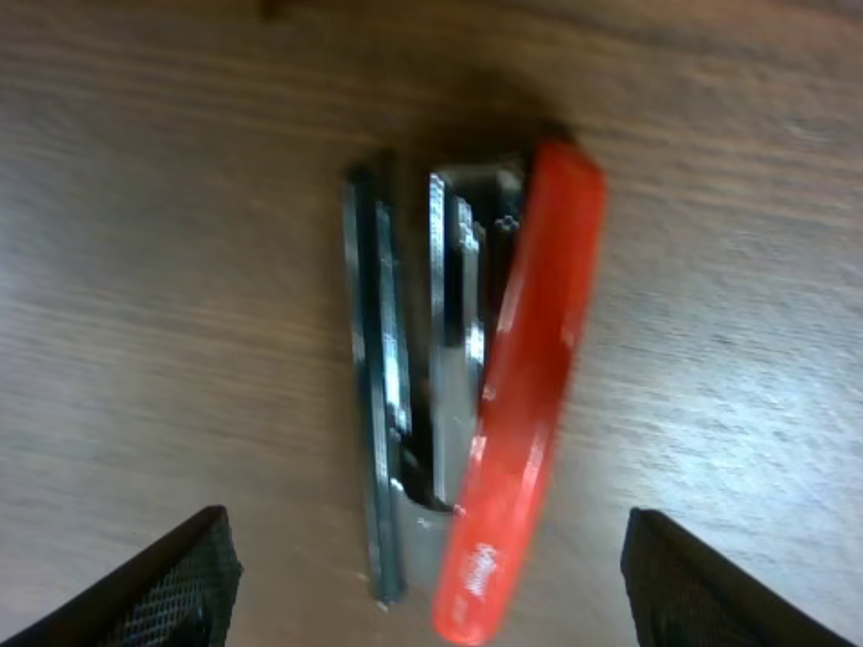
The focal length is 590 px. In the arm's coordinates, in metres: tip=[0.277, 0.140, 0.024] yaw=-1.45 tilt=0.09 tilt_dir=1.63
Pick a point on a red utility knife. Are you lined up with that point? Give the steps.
Red utility knife: pixel (552, 272)
Where the gripper would land: (441, 471)
Error right in the picture ≈ 0.017 m
Error up in the picture ≈ 0.041 m
Picture right, in the arm's axes = (cos(yaw), sin(yaw)) = (cos(-1.45), sin(-1.45)) = (0.121, -0.993)
Picture up, in the arm's axes = (-sin(yaw), cos(yaw)) = (0.993, 0.121)
Move = error right × picture right + error up × picture up = 0.017 × (0.121, -0.993) + 0.041 × (0.993, 0.121) = (0.043, -0.012) m
New position = tip + move = (0.277, 0.140) + (0.043, -0.012) = (0.320, 0.128) m
Distance to move = √(0.043² + (-0.012)²) = 0.045 m
Lined up (within 0.02 m)? 0.045 ≥ 0.02, so no
